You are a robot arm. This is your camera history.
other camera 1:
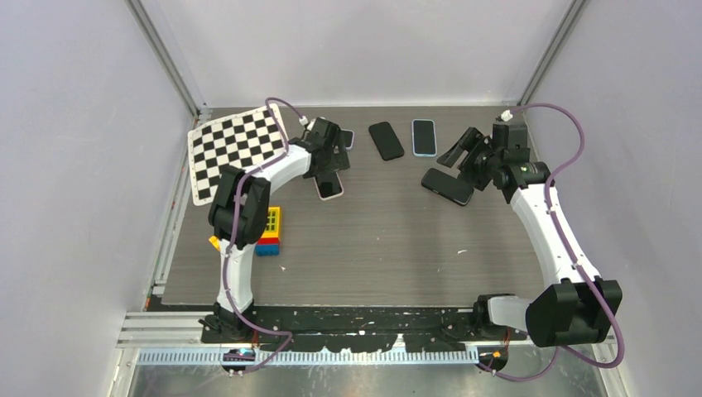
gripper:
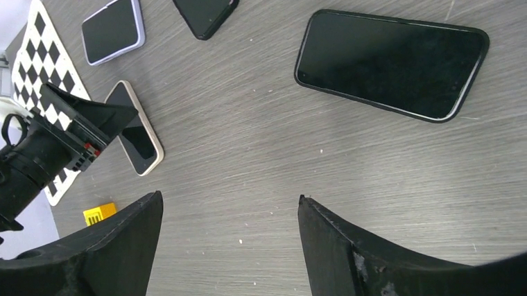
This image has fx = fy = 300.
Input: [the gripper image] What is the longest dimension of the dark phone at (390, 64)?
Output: around 15.3 cm
